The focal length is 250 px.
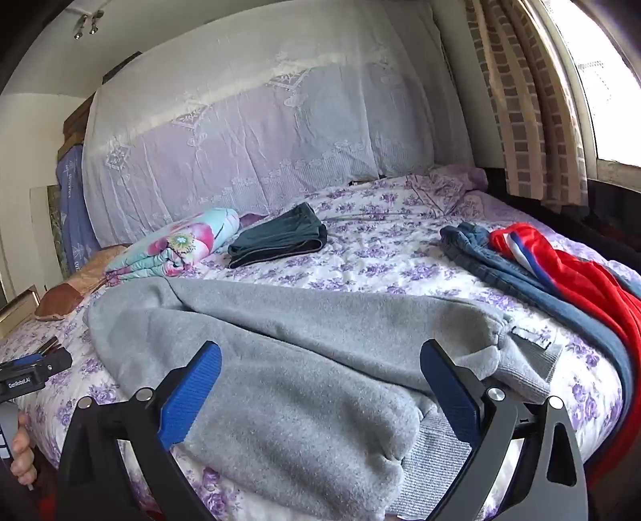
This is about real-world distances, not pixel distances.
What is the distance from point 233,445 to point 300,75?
115.2cm

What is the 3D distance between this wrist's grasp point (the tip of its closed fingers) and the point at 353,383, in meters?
0.095

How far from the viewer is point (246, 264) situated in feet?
2.124

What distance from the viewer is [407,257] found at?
0.585m

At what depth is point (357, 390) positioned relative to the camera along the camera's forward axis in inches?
7.40

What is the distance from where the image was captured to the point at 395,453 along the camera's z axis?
0.137 metres

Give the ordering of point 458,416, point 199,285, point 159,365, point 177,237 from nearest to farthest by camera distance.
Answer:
1. point 458,416
2. point 159,365
3. point 199,285
4. point 177,237

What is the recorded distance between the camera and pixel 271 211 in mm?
989

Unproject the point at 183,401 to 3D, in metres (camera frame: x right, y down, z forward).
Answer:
(-0.051, 0.047, 0.071)

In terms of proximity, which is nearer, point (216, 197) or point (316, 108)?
point (316, 108)

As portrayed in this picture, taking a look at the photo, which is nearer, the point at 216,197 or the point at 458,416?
the point at 458,416

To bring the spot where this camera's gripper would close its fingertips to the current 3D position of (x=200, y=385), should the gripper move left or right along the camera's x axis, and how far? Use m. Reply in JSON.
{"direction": "left", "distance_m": 0.052}

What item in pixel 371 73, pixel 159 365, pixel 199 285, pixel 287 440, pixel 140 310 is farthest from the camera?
pixel 371 73

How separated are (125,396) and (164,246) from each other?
20.68 inches

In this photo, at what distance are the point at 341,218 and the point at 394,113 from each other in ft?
1.646

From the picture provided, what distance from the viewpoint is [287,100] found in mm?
824

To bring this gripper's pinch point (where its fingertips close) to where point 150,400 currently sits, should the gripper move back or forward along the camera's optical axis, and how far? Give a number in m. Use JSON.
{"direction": "back", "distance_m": 0.070}

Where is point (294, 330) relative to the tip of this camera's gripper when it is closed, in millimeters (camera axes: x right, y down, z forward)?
(-34, 35, 169)

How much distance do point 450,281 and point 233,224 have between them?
0.840 m

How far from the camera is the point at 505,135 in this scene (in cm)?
49.2

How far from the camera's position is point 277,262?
0.646m

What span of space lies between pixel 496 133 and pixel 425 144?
0.321 metres

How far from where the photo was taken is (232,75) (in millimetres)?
773

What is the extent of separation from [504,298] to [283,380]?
37.2 cm

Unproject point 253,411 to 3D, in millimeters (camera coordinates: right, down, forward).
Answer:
(-60, 123, 188)

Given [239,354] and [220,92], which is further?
[220,92]

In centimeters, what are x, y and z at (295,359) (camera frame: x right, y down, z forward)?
(-2.7, 8.7, 23.8)
